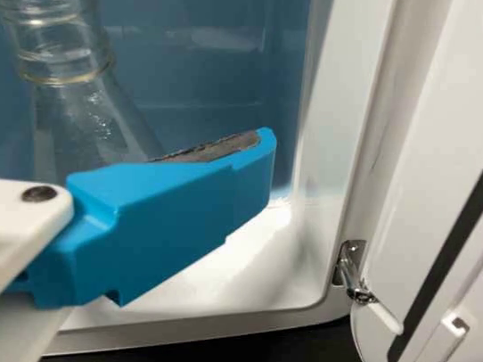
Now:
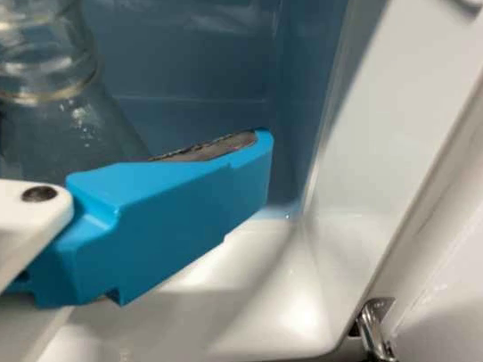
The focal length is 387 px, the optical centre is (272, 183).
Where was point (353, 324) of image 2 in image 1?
[334, 271]
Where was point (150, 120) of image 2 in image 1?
[156, 127]
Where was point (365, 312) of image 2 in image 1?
[343, 256]
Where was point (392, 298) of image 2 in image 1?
[363, 241]
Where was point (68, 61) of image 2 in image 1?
[86, 52]
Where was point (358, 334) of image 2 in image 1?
[341, 282]
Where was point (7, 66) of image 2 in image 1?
[38, 54]
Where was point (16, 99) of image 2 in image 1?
[44, 82]
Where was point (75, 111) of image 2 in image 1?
[92, 96]
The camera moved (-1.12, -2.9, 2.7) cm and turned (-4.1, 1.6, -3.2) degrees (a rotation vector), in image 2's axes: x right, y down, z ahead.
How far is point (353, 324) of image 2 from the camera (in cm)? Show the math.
Same point in image 1: (334, 271)
Lens distortion: small
With the camera's turn undone = (334, 271) rotated by (4.1, -1.6, 3.2) degrees = (318, 245)
Disparity in y = 245 − 324 = -79 px
Pixels from centre = 245 − 183 = 62 px
Depth = (focal length × move down − pixels from centre × move ahead) ÷ disparity = (387 × (-2.9) − 62 × 2.7) ÷ (-79) = (-1122.3 − 167.4) ÷ (-79) = -1289.7 ÷ (-79) = 16.3 cm
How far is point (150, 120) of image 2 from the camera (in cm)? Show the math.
Same point in image 1: (156, 127)
Lens distortion: small
With the camera's turn undone = (156, 127) rotated by (4.1, -1.6, 3.2) degrees = (147, 91)
Disparity in y = 91 − 120 = -29 px
Pixels from centre = 91 − 183 = -92 px
Depth = (focal length × move down − pixels from centre × move ahead) ÷ disparity = (387 × (-2.9) − (-92) × 2.7) ÷ (-29) = (-1122.3 − (-248.4)) ÷ (-29) = -873.9 ÷ (-29) = 30.1 cm
